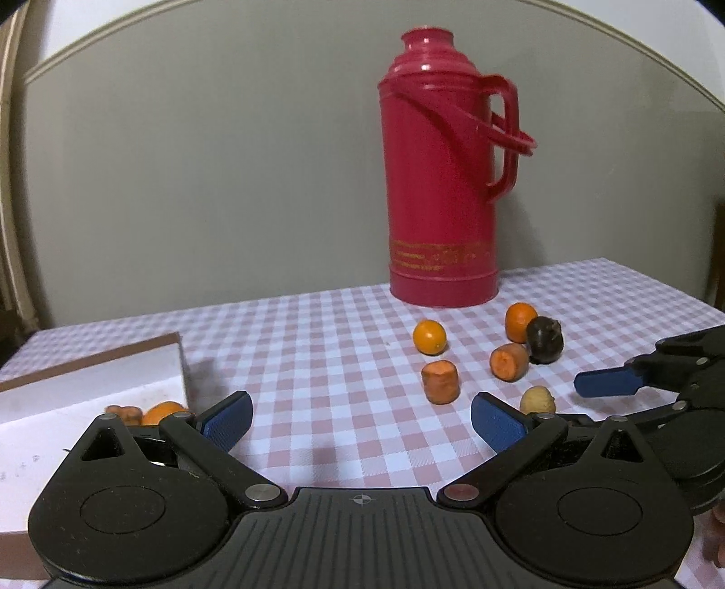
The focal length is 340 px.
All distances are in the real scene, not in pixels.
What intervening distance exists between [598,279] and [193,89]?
72.5cm

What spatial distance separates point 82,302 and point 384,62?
685 mm

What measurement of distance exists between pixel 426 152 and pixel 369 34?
26.8 centimetres

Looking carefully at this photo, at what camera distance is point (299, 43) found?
39.3cm

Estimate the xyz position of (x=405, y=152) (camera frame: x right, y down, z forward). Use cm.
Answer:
(5.0, -18.7, 36.4)

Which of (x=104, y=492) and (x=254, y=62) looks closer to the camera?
(x=104, y=492)

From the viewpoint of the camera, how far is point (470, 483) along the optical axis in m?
0.065

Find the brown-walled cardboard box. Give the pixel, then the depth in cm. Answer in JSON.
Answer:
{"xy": [90, 363], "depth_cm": 24.5}

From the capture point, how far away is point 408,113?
1.102 ft

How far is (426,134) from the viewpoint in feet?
1.107

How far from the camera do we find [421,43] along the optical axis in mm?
324

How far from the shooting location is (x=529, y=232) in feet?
1.793

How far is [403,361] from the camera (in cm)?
30.6

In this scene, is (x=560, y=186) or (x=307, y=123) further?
(x=560, y=186)

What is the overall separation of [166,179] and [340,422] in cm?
46.3

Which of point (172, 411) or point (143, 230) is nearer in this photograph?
point (172, 411)

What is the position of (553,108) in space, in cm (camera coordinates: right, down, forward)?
(35.4, -37.6, 46.6)

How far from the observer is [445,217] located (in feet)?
1.229
